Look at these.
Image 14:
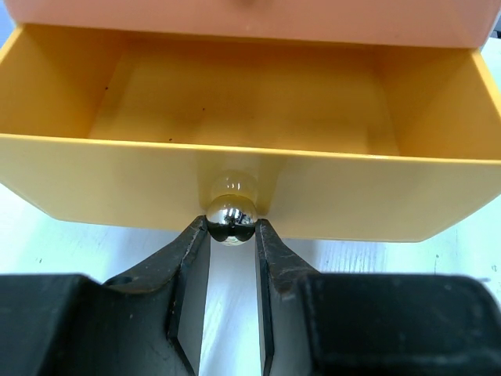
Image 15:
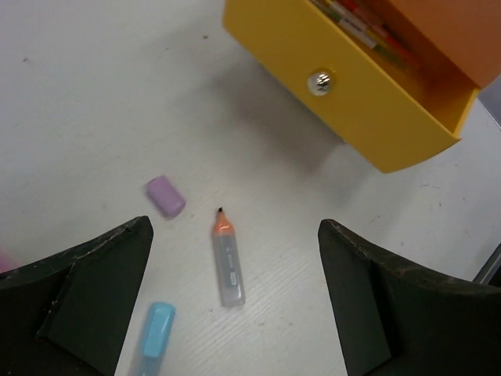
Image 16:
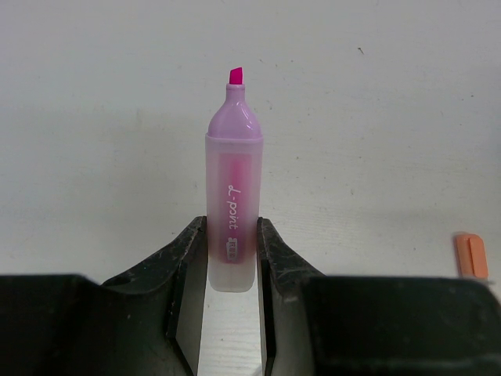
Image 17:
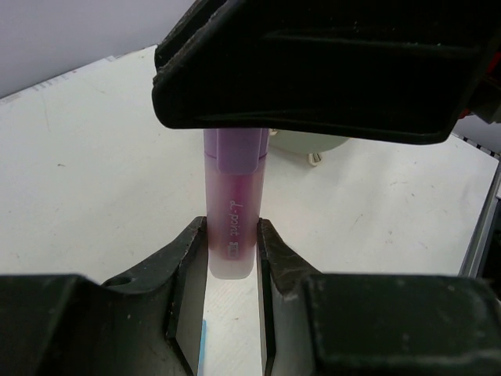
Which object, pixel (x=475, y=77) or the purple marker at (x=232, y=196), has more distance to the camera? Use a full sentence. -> Checking pixel (x=475, y=77) against the purple marker at (x=232, y=196), the farther from the camera turns out to be the purple marker at (x=232, y=196).
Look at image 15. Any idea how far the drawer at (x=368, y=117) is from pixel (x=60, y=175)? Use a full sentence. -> Going straight from the drawer at (x=368, y=117) to pixel (x=60, y=175) covers 29.5 cm.
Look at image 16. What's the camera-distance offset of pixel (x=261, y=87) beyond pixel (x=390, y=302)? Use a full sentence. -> Along the optical axis, pixel (x=261, y=87) is offset behind pixel (x=390, y=302) by 31.2 cm.
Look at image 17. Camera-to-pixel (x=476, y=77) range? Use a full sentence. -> Measured from the camera, pixel (x=476, y=77) is 7.2 cm away.
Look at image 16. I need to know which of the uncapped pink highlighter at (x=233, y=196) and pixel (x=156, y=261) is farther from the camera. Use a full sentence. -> When the uncapped pink highlighter at (x=233, y=196) and pixel (x=156, y=261) are compared by camera distance, the farther is the uncapped pink highlighter at (x=233, y=196).
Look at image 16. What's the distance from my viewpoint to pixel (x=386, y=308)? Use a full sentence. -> The camera sees pixel (x=386, y=308) at a depth of 3.2 cm.
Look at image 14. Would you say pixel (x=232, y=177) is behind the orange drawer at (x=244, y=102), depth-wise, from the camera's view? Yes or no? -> no
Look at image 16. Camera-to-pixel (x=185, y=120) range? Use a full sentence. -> The distance from the camera to pixel (x=185, y=120) is 32.5 cm.
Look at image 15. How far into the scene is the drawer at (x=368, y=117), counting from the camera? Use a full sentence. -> Seen from the camera, the drawer at (x=368, y=117) lies at a depth of 26.1 cm.
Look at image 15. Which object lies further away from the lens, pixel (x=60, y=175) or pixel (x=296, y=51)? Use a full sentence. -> Looking at pixel (x=60, y=175) and pixel (x=296, y=51), the one further back is pixel (x=60, y=175).
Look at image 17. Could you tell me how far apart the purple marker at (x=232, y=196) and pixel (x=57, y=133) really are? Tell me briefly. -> Straight-line distance, the purple marker at (x=232, y=196) to pixel (x=57, y=133): 46.2 cm.
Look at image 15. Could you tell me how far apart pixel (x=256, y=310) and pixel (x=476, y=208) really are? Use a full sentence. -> The 3D distance between pixel (x=256, y=310) and pixel (x=476, y=208) comes to 38.6 cm.
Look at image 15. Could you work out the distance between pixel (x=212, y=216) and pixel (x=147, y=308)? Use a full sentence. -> Pixel (x=212, y=216) and pixel (x=147, y=308) are 11.2 cm apart.
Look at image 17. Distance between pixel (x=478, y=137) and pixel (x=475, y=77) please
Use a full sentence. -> Going straight from pixel (x=478, y=137) to pixel (x=475, y=77) covers 74.8 cm.
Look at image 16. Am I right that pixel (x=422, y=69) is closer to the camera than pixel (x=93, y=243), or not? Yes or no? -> no
